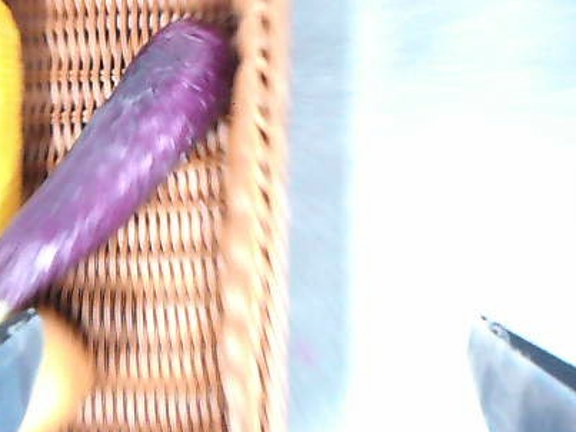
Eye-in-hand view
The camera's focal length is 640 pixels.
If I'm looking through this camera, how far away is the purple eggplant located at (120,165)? 248 millimeters
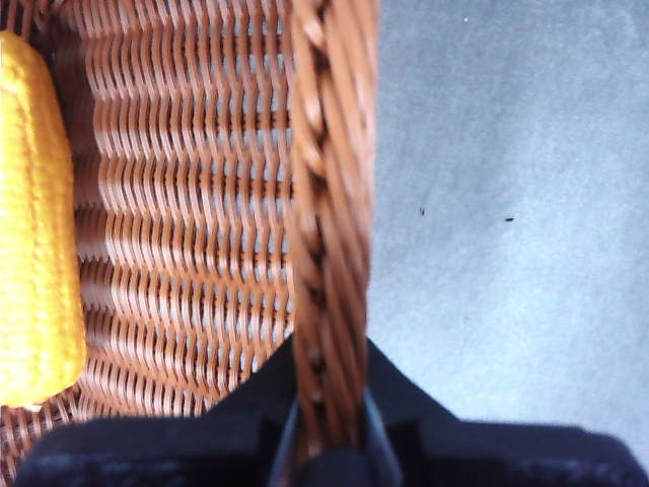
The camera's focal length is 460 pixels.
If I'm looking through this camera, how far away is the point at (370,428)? 91 millimeters
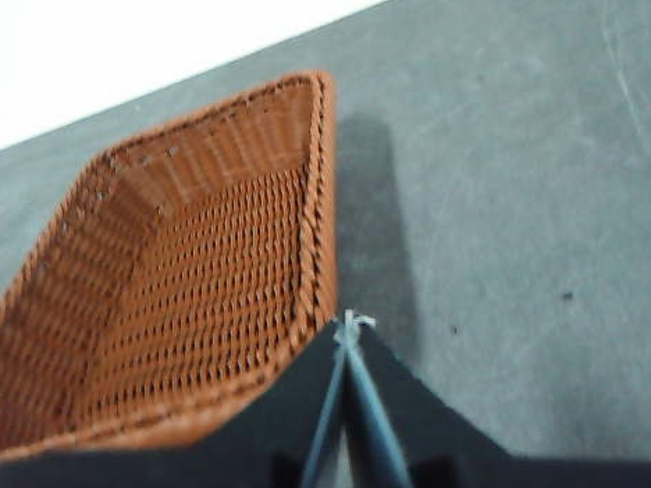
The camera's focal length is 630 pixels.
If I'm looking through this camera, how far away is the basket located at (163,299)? 388 millimeters
